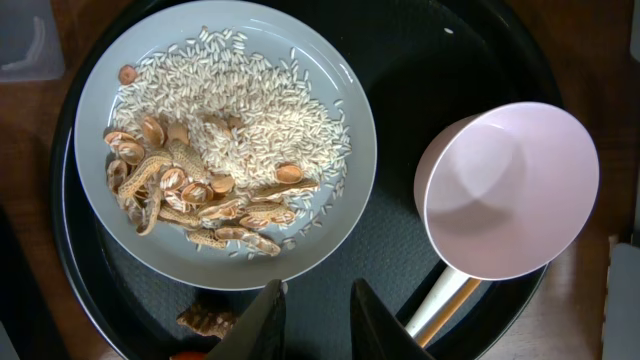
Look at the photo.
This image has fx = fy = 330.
Query: lateral offset of the round tray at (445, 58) from the end effector's fingertips. I need it in metres.
Result: 0.088 m right
Query: How far ahead of your fingertips is the round tray, counting only the way the gripper faces? I need it in metres.
Result: Around 0.171 m
Query: Approach-axis distance from fingertips to the white plate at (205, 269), please. I need it in metres.
Result: Around 0.111 m
